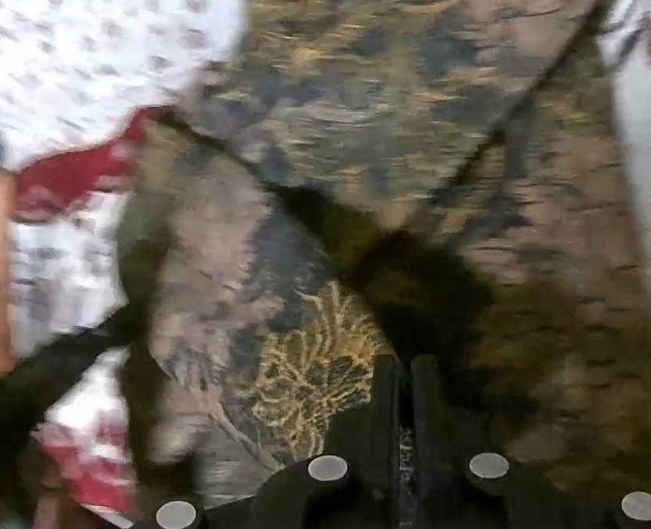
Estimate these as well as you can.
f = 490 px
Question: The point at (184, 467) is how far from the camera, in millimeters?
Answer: It's about 267mm away.

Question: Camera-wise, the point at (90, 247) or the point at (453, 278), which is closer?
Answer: Going with the point at (453, 278).

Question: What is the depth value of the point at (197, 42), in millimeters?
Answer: It's 512mm away.

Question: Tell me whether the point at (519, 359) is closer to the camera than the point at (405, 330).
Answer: yes

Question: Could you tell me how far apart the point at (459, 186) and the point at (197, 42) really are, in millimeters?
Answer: The distance is about 447mm.

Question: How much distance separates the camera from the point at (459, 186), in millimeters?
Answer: The depth is 186mm.

